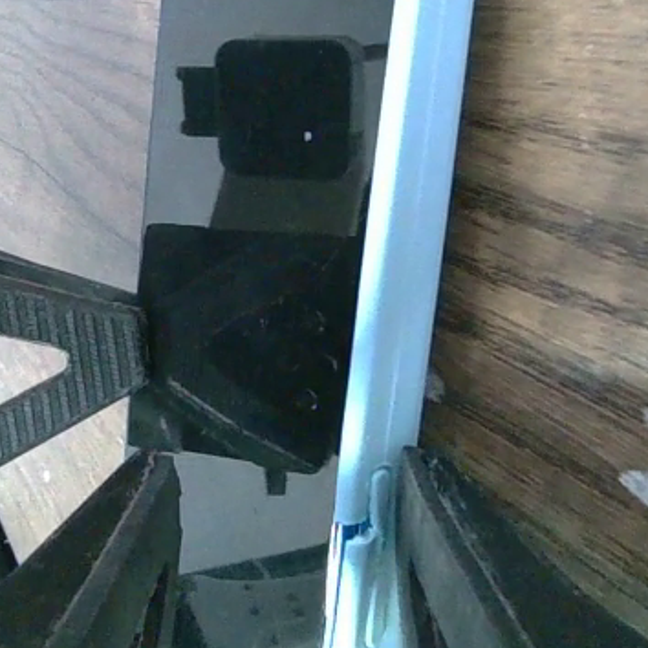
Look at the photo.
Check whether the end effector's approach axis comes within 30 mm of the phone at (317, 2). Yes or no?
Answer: No
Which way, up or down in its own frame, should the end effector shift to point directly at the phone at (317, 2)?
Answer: Up
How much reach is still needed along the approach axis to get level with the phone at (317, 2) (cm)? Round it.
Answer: 3 cm
